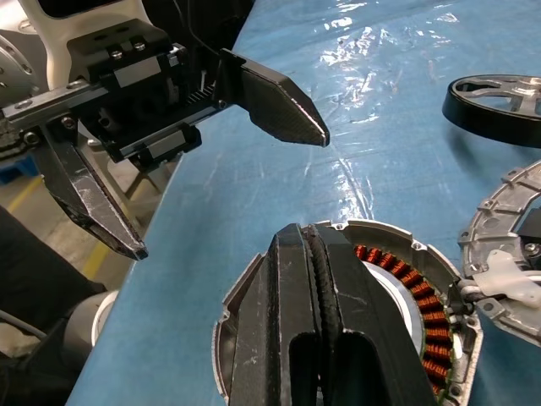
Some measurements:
1. What is the depth value of the spot at pixel (x=95, y=146), in cm? Answer in a sentence.
The z-distance from the camera to the spot at pixel (x=95, y=146) is 15.5 cm.
2. How far does the camera sit from the spot at pixel (x=379, y=138), in cm? Answer in a sentence.
Looking through the camera, the spot at pixel (x=379, y=138) is about 24.6 cm away.
3. depth from camera for the spot at pixel (x=274, y=26)
I need it in cm. Answer in a sentence.
From the lens, the spot at pixel (x=274, y=26) is about 51.8 cm away.
4. From where the camera sits, does the spot at pixel (x=139, y=32) lie nearer than the spot at pixel (x=333, y=249)? True or false?
false
5. Tell me the distance between the spot at pixel (x=55, y=125) and the spot at pixel (x=379, y=138). I need it in cm. Answer in a sentence.
The distance separating the spot at pixel (x=55, y=125) and the spot at pixel (x=379, y=138) is roughly 20.3 cm.
6. Tell me the distance from the camera to the spot at pixel (x=55, y=125). I need it in cm. Answer in a sentence.
The camera depth at the spot at pixel (x=55, y=125) is 12.9 cm.
7. How far is the spot at pixel (x=95, y=146) to the spot at pixel (x=333, y=249), in cm? Answer in a sentence.
The vector from the spot at pixel (x=95, y=146) to the spot at pixel (x=333, y=249) has a length of 12.8 cm.
